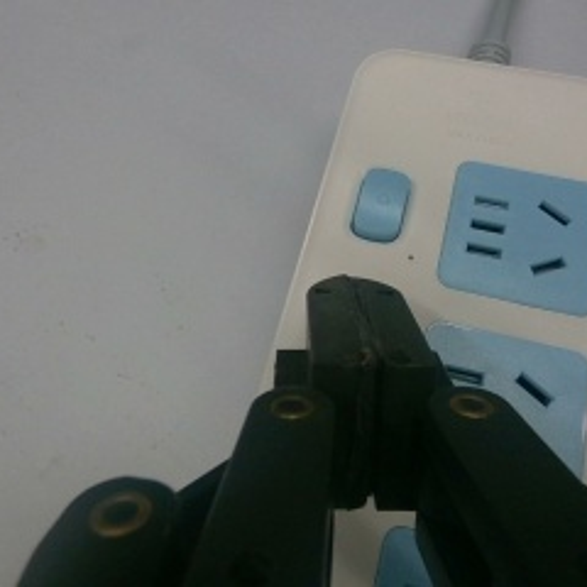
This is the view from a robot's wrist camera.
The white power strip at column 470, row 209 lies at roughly 12.3 cm from the camera.
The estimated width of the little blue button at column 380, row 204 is 1.1 cm.
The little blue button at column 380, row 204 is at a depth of 12.4 cm.
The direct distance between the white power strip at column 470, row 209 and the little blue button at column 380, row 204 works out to 2.1 cm.
